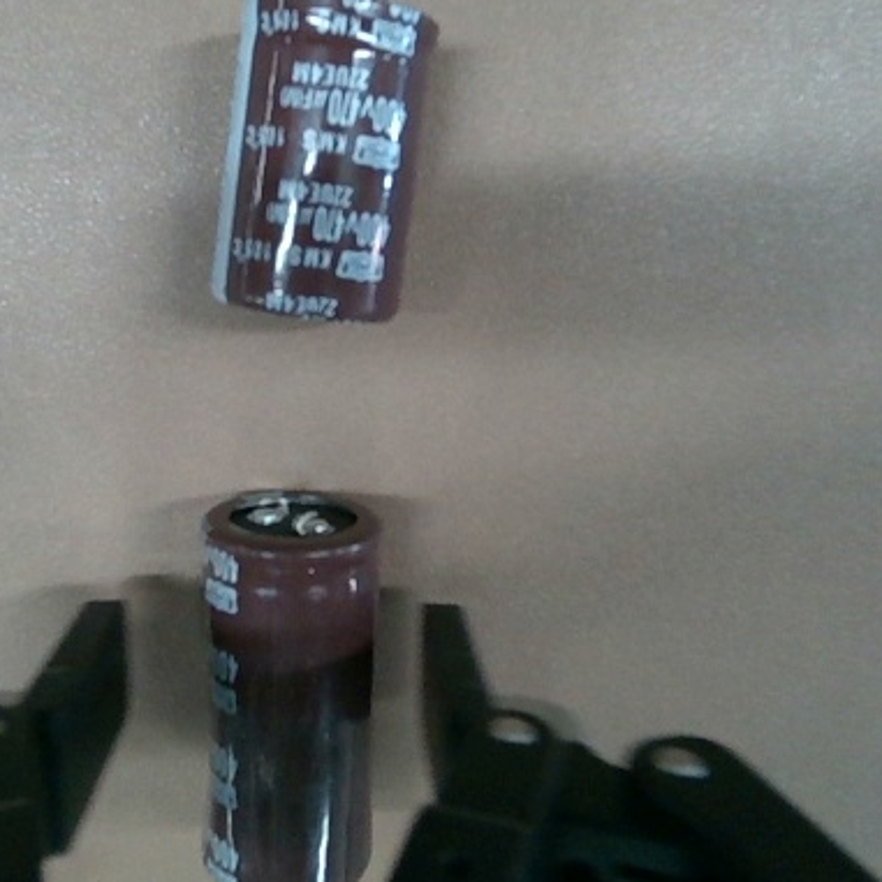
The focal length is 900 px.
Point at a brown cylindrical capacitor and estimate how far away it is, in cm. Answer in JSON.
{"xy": [290, 556], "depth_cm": 13.7}
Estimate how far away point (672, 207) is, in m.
0.156
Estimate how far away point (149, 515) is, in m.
0.164
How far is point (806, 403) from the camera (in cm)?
16.1
